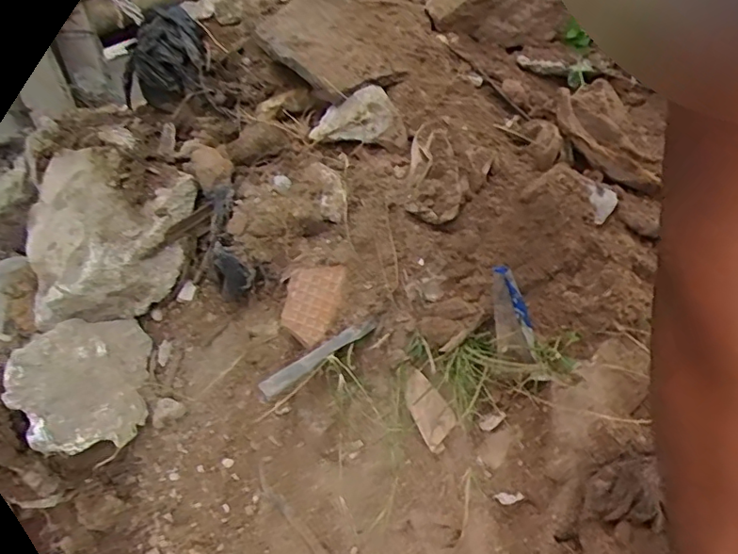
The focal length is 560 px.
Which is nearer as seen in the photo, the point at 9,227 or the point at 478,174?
the point at 478,174

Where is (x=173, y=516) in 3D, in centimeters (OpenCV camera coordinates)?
(-18.3, 22.4, 52.0)

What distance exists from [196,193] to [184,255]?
68 millimetres

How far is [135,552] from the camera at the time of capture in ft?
1.677

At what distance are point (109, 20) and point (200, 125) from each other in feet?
1.369

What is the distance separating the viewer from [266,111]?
1.990ft

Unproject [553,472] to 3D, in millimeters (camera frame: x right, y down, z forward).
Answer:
(175, 184, 525)

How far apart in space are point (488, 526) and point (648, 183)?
1.328 ft

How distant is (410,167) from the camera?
55.1 centimetres

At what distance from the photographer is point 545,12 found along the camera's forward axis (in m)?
0.668

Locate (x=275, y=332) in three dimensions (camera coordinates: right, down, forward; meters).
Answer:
(-0.091, 0.054, 0.543)

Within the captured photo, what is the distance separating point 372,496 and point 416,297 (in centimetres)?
18.6

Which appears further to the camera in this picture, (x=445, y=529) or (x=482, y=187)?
(x=482, y=187)

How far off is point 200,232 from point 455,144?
0.914 feet

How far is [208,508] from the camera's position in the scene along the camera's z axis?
1.700 ft

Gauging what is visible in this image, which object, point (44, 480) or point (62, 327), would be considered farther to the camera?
point (62, 327)

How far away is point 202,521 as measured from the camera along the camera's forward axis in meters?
0.514

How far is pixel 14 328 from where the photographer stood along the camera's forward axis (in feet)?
1.842

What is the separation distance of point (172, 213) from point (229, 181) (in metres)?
0.066

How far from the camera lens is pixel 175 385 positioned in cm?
56.0

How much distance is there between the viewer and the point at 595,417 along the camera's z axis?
1.720ft

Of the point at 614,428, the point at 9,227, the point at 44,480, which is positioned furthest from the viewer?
the point at 9,227

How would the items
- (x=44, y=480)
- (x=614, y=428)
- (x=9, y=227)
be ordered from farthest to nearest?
(x=9, y=227)
(x=614, y=428)
(x=44, y=480)
